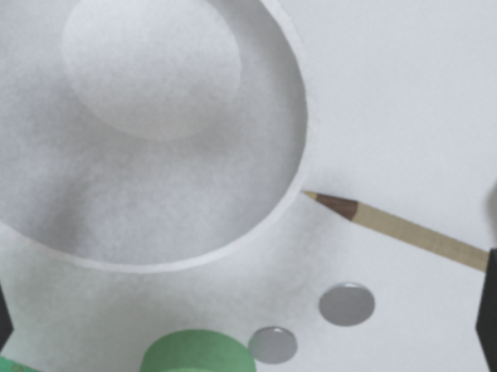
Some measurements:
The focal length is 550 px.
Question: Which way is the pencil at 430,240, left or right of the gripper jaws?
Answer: right

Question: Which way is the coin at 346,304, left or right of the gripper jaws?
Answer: right

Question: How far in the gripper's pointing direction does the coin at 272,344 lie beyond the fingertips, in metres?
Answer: roughly 0.099 metres

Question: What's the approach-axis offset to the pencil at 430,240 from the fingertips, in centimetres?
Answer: roughly 9.3 centimetres

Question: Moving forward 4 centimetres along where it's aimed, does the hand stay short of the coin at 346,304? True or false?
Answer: true

